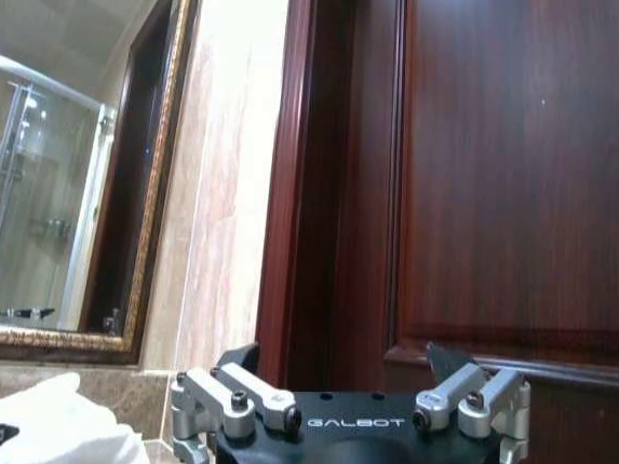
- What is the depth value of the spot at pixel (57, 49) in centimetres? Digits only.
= 179.6
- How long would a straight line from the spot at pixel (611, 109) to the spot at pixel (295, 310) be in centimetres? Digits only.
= 46.5
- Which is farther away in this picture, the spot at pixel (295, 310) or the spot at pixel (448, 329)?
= spot at pixel (295, 310)
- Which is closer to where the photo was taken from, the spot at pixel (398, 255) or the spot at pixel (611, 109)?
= spot at pixel (611, 109)
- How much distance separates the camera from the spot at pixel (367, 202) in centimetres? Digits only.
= 62.7
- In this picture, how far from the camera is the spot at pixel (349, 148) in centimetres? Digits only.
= 69.1
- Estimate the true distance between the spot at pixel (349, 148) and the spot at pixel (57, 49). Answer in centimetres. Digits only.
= 181.3
